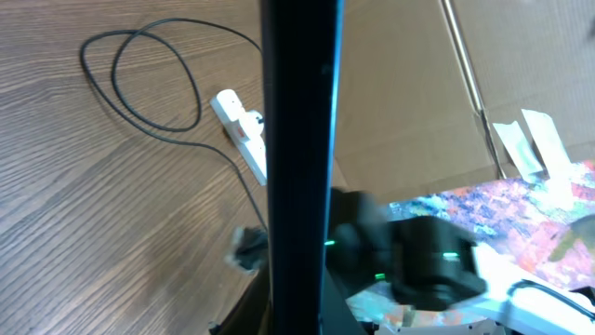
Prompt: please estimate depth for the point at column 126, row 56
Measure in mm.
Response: roughly 453 mm

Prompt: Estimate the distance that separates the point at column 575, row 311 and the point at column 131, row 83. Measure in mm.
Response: roughly 617 mm

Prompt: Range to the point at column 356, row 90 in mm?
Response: roughly 874 mm

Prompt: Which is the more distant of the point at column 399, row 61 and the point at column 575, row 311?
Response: the point at column 399, row 61

